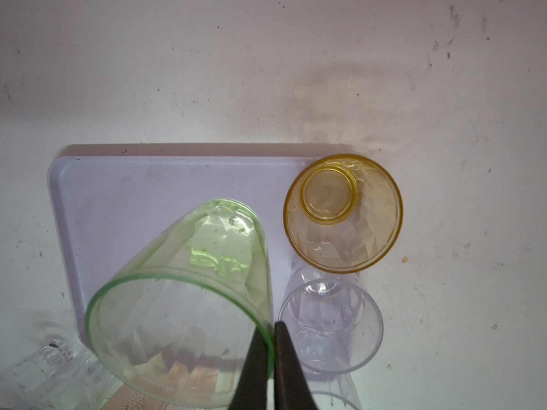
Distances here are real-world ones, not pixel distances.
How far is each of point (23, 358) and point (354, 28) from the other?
650 millimetres

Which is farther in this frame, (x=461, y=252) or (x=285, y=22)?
(x=461, y=252)

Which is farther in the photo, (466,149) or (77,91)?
(77,91)

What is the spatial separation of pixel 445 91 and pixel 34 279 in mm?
570

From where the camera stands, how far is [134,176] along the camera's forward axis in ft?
0.90

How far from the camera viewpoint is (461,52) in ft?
0.71

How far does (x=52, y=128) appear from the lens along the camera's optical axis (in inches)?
10.93

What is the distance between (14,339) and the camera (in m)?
0.36

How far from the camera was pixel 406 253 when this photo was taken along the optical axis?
0.26 meters

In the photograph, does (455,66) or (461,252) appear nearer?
(455,66)

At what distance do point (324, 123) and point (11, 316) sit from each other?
54.4 centimetres

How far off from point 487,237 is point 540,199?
0.06 meters

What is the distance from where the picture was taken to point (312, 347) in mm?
214

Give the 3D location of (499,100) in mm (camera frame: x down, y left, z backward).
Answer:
(-92, -213, -222)

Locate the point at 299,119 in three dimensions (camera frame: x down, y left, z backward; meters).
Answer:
(-0.085, -0.027, -0.244)

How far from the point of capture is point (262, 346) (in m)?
0.08

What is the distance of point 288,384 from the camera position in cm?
6.3
